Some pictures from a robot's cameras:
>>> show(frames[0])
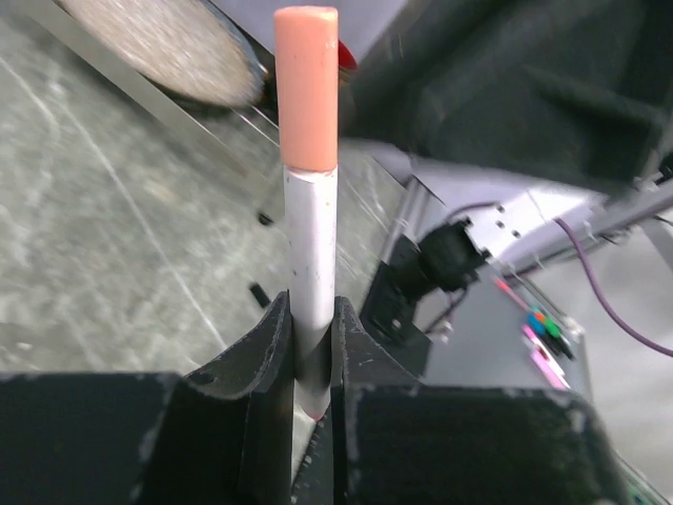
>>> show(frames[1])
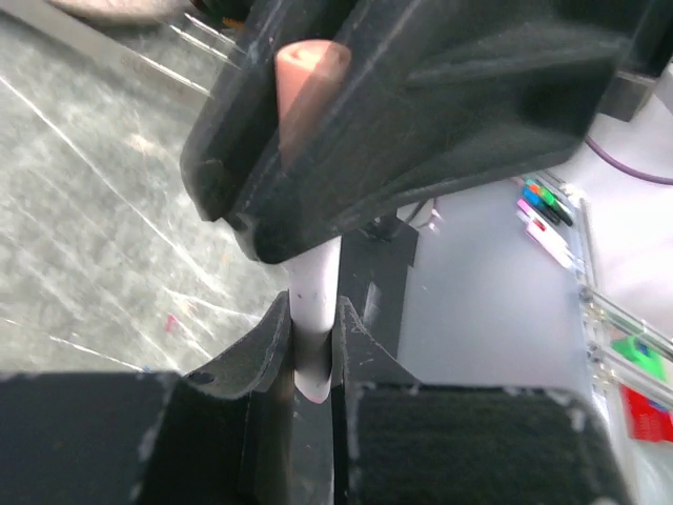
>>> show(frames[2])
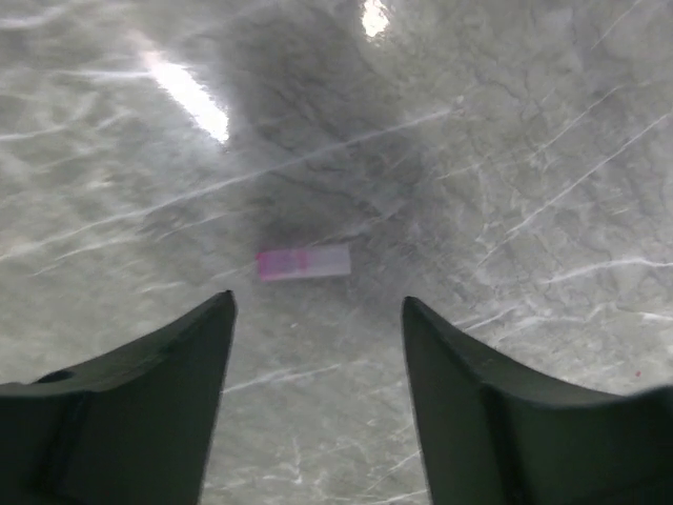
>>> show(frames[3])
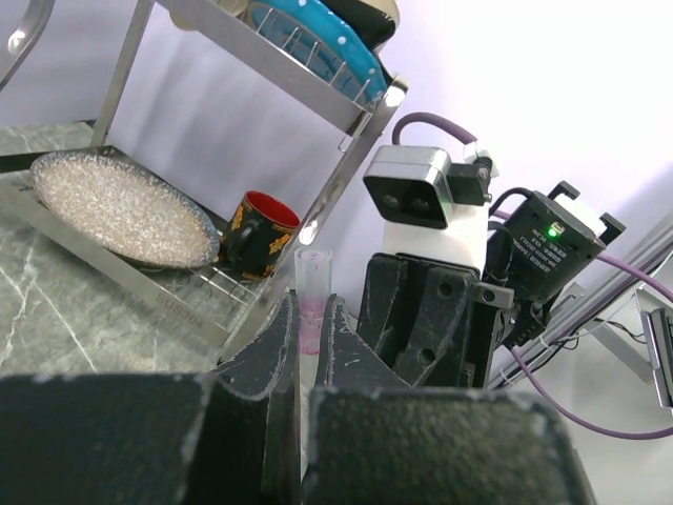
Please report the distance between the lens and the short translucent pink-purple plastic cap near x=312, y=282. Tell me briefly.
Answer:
Estimated at 14.0cm.
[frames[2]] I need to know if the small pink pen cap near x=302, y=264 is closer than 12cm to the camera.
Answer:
no
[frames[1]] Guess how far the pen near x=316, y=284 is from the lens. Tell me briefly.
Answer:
Approximately 10.3cm.
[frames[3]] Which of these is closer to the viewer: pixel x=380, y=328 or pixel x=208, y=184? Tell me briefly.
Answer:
Looks like pixel x=380, y=328.
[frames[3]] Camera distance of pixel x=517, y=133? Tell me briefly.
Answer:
Around 70.2cm.
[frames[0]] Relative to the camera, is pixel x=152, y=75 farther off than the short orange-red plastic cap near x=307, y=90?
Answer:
yes
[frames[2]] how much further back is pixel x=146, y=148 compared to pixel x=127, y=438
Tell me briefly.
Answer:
About 8.1cm.
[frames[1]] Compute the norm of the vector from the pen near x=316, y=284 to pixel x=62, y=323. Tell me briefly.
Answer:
It's about 32.6cm.
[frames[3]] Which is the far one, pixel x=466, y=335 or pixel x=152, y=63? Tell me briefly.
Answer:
It would be pixel x=152, y=63.
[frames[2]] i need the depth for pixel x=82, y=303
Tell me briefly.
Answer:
Estimated at 18.5cm.
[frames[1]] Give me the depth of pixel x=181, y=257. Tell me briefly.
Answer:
Looks like 41.3cm.
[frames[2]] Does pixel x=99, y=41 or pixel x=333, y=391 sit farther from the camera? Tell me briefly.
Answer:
Pixel x=333, y=391 is the farther one.
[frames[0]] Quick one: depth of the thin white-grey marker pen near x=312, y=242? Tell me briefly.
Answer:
It's 9.7cm away.
